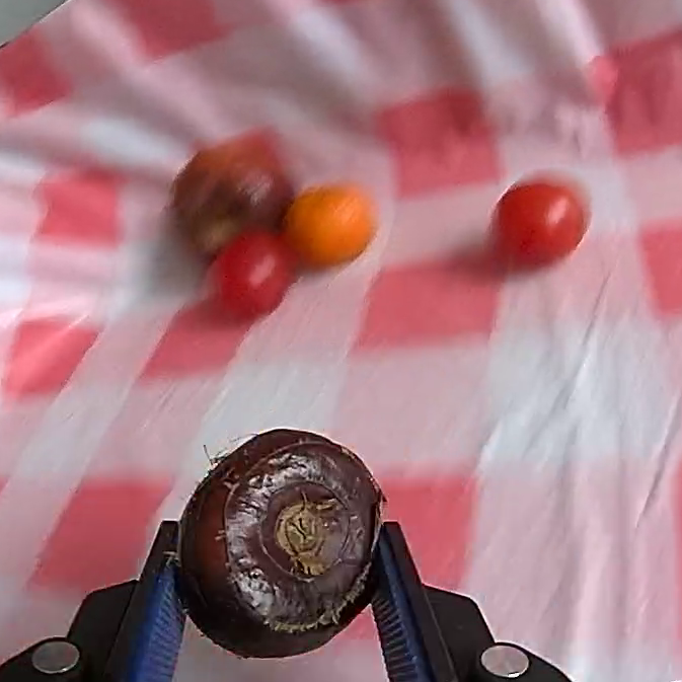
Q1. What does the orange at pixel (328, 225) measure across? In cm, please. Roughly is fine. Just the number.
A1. 4

